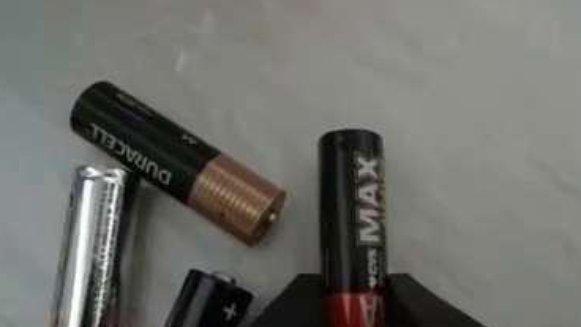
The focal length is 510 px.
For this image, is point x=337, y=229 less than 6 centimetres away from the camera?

No.

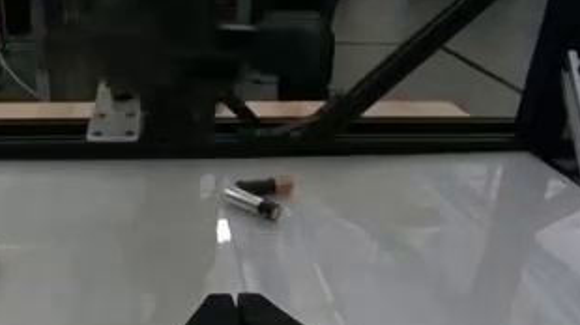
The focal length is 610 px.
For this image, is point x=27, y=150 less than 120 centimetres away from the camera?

Yes.

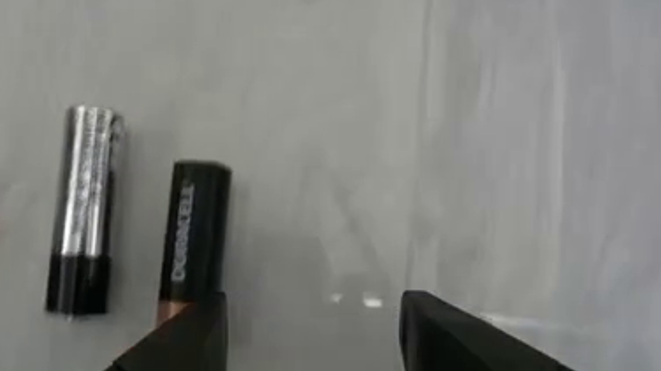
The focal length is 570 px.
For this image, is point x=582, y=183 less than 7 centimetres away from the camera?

No.

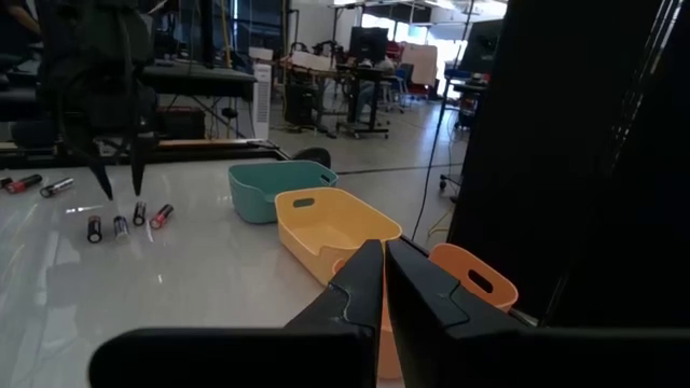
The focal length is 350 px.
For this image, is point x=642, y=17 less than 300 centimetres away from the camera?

Yes.

